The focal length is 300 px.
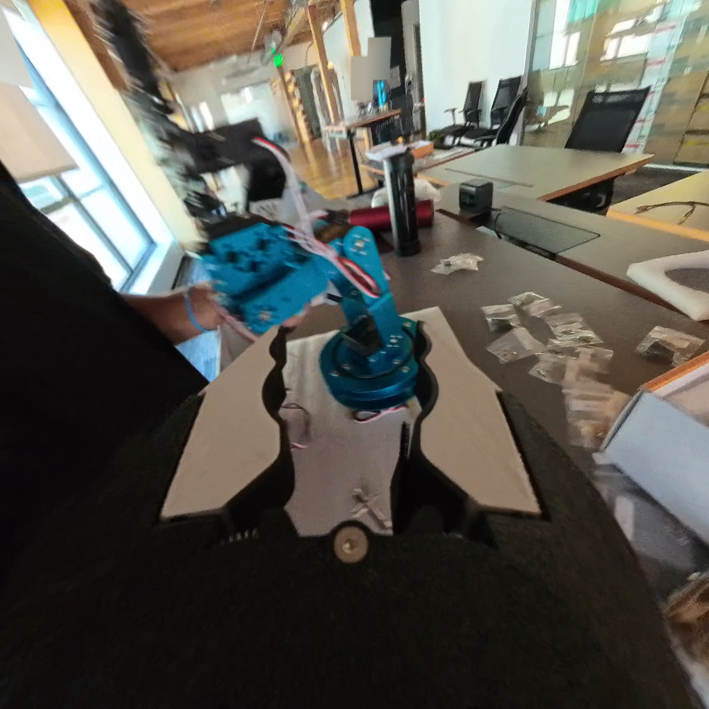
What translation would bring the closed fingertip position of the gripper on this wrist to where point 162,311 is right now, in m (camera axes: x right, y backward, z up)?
(-0.274, -0.273, 0.046)

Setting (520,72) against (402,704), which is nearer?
(402,704)

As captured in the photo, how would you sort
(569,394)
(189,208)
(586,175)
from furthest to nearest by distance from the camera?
(586,175) > (569,394) > (189,208)

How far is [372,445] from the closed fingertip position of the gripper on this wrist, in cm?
19.7

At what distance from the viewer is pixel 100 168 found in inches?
147.25

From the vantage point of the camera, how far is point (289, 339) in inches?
19.61

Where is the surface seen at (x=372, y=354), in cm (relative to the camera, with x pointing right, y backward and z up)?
(1.7, -29.0, 0.0)

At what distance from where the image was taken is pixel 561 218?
23.66 inches

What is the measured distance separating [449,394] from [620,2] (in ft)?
17.523

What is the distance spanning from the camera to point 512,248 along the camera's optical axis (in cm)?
55.6

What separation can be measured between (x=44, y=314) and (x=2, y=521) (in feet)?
0.488

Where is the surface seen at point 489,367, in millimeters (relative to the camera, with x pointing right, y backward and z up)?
(163, -359, -16)

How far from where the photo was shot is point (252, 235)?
0.187 m

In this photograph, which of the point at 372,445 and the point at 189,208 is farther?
the point at 372,445

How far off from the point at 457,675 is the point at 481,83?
6.712m

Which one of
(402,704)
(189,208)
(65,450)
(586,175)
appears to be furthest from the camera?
(586,175)

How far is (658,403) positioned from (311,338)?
1.302 ft

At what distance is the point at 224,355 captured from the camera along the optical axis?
51.1 cm

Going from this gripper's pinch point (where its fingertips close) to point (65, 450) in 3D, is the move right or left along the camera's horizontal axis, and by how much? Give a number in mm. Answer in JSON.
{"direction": "left", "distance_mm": 221}

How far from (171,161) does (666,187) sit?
5.661ft

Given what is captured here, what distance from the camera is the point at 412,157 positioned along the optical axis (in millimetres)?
518

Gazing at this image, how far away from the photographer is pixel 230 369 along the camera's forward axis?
10.1cm

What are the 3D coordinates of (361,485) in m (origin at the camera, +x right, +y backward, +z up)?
(0.007, -0.286, -0.126)

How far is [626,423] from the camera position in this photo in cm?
22.7

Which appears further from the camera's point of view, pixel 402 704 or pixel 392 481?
pixel 392 481

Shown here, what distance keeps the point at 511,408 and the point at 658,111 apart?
4.951 m

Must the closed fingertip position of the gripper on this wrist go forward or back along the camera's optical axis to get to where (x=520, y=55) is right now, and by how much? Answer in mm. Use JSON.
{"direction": "forward", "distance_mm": 3946}
